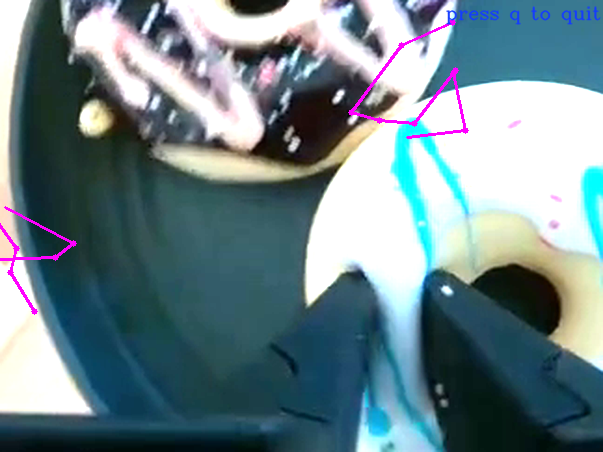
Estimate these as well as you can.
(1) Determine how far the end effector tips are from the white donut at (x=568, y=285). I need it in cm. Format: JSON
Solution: {"result_cm": 3.3}
